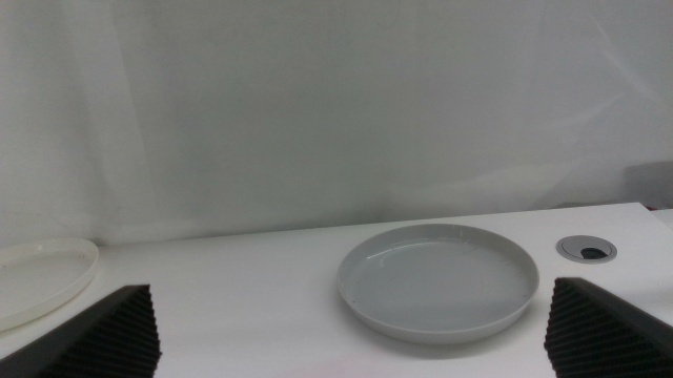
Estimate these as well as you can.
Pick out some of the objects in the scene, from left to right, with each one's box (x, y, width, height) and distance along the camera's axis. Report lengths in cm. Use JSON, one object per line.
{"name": "white plate", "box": [0, 238, 98, 93], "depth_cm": 58.4}
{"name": "white plate", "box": [338, 224, 200, 120], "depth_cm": 45.9}

